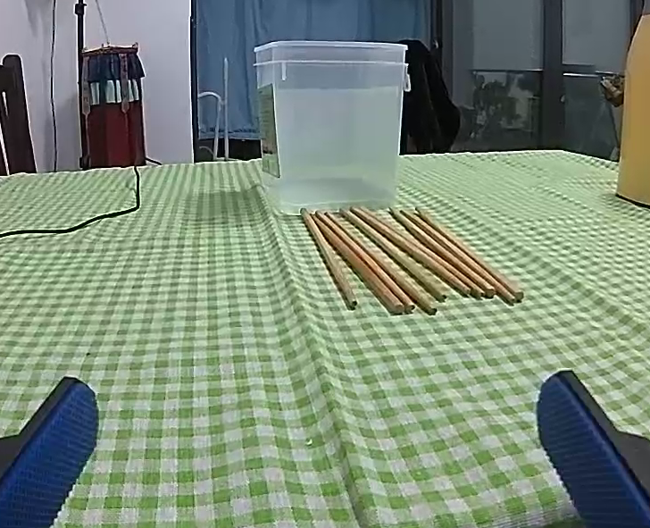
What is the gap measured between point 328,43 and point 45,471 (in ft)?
1.67

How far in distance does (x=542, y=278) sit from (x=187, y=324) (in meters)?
0.25

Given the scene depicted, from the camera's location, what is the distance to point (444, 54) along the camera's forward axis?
2.27 metres

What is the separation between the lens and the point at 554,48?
2.40 meters

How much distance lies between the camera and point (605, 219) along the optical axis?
543 millimetres

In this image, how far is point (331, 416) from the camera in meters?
0.23

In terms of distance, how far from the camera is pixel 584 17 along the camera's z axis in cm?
240.3

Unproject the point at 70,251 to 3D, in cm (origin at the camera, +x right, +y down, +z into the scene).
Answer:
(-22.1, -0.8, 44.2)

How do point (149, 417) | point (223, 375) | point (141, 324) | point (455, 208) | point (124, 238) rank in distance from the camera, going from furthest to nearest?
point (455, 208)
point (124, 238)
point (141, 324)
point (223, 375)
point (149, 417)

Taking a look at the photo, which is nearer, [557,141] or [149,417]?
[149,417]

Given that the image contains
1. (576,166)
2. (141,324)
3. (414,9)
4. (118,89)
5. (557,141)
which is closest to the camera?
(141,324)

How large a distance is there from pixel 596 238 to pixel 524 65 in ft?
7.56

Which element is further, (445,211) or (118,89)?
(118,89)

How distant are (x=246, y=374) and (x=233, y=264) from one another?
16.6 cm

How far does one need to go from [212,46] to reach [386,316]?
321.6 cm

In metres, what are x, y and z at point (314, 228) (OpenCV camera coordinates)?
(-0.010, -0.033, 0.511)

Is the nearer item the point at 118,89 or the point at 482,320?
the point at 482,320

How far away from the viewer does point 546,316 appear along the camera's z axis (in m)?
0.33

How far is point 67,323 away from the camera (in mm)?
314

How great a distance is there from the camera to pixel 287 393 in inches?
9.92

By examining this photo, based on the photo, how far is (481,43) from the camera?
2381 millimetres

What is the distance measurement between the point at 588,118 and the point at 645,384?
281.1cm

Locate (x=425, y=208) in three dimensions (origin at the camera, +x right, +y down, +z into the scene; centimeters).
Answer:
(11.0, -6.0, 59.3)
